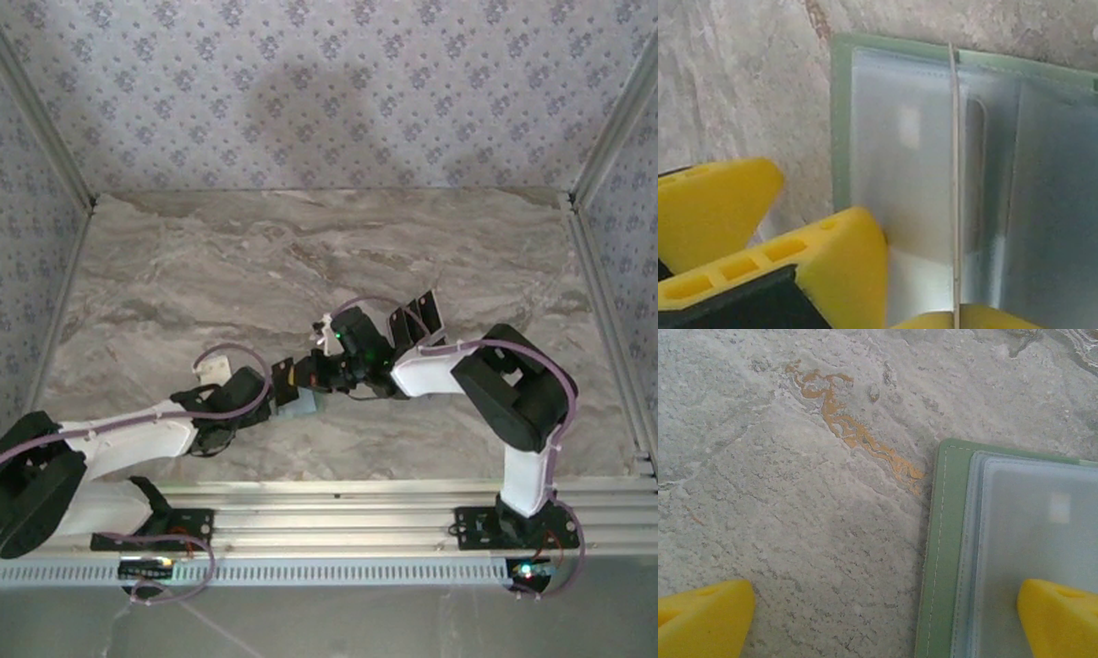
depth at the card at [953, 192]: 13.5 centimeters
camera depth of the surface at [1082, 265]: 11.1 centimeters
depth order the surface at [872, 316] vs the surface at [1074, 81] - farther: the surface at [872, 316]
depth at the surface at [913, 236]: 15.5 centimeters
the surface at [1052, 220] or the surface at [928, 285] nearer camera: the surface at [1052, 220]
estimated depth of the surface at [997, 69]: 13.3 centimeters
measured distance the card at [953, 192] to the surface at [913, 236]: 2.5 centimeters
